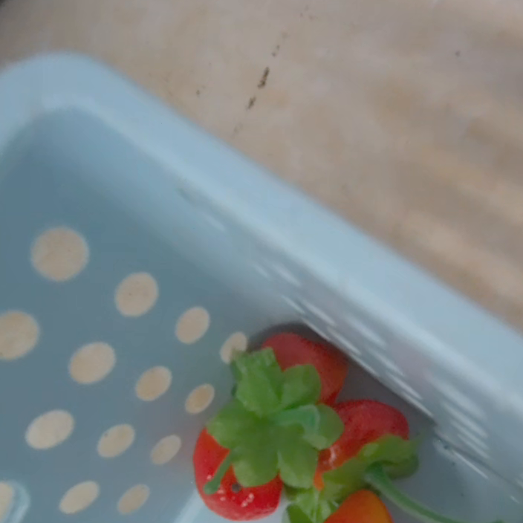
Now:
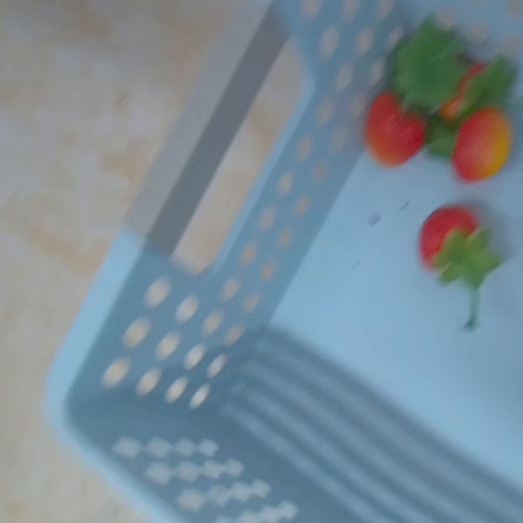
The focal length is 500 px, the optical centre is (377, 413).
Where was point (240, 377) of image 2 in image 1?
out of view
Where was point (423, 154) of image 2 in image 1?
[279, 517]
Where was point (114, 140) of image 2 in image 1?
out of view
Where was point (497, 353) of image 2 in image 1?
out of view
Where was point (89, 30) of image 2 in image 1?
out of view
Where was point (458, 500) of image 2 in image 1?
out of view
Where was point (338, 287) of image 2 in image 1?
out of view
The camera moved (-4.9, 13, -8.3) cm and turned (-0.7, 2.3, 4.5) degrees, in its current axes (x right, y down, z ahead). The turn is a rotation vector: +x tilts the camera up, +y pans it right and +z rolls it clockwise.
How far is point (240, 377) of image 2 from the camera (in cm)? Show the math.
Match in image 1: out of view, so can't triangulate
Depth by eye ≈ 23.0 cm
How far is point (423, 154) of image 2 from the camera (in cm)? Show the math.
Match in image 1: (279, 517)
Lens distortion: small, but non-square pixels can throw off triangulation
Depth by eye ≈ 21.8 cm
